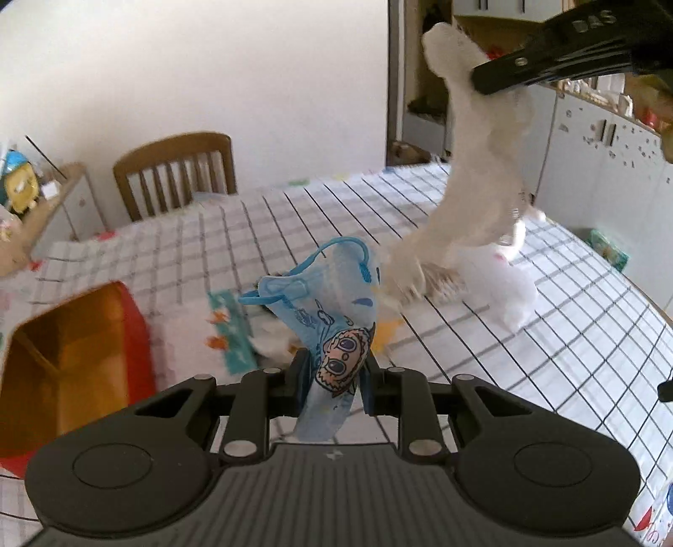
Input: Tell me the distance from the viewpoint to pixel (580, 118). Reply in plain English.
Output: From the viewpoint of this photo, pixel (580, 118) is 1.28 m away.
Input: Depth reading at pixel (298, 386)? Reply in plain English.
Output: Pixel (298, 386) has a depth from the camera of 0.10 m.
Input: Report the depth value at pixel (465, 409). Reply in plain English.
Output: Pixel (465, 409) has a depth from the camera of 0.08 m.
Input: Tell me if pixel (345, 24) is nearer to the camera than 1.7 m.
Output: Yes
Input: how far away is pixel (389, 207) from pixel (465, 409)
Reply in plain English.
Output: A straight line from pixel (465, 409) to pixel (389, 207) would be 0.46 m long.
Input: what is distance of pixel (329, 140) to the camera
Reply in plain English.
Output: The distance between the camera and pixel (329, 140) comes out to 1.25 m.
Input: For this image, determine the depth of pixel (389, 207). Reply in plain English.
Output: Judging by eye, pixel (389, 207) is 0.51 m from the camera.
